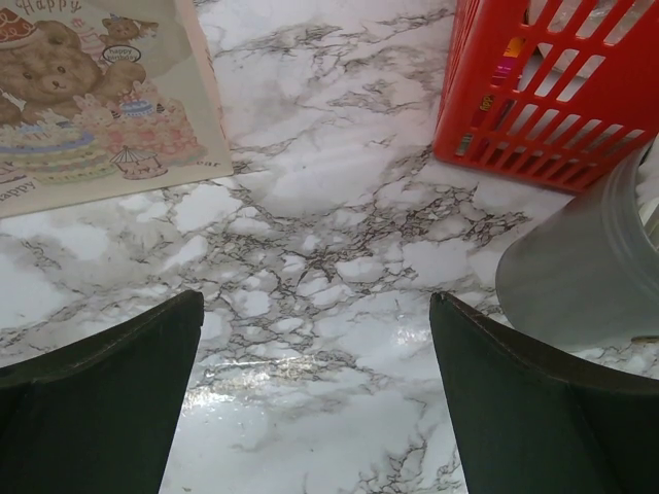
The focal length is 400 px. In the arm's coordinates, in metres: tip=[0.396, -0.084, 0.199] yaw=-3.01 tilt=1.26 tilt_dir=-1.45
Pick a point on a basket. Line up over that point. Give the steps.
Basket: pixel (612, 113)
Where the gripper would land: (312, 363)
Error right in the picture ~ 0.203 m
Error up in the picture ~ 0.154 m
Picture right, in the arm's axes = (cos(yaw), sin(yaw)) = (cos(-3.01), sin(-3.01)) = (-0.991, -0.131)
Picture up, in the arm's axes = (-sin(yaw), cos(yaw)) = (0.131, -0.991)
Move = error right * picture right + error up * picture up = 0.203 * (-0.991, -0.131) + 0.154 * (0.131, -0.991) = (-0.181, -0.179) m
Goal = tip + move = (0.396, -0.084) + (-0.181, -0.179) = (0.215, -0.263) m
Distance to move = sqrt((-0.181)**2 + (-0.179)**2) = 0.255 m
Already lined up (within 0.02 m)? 0.255 >= 0.02, so no
